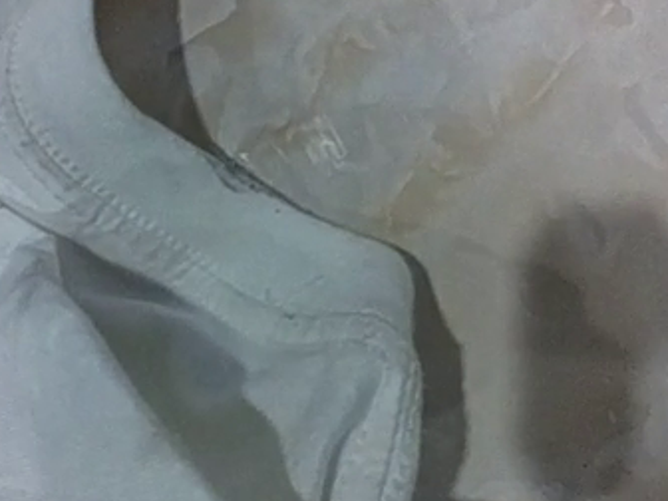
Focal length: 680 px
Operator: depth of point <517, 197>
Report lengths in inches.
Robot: 5.4
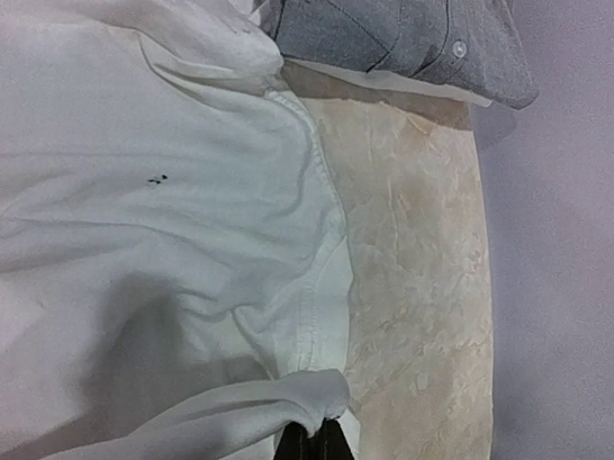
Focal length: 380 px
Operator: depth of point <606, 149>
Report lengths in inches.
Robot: 11.5
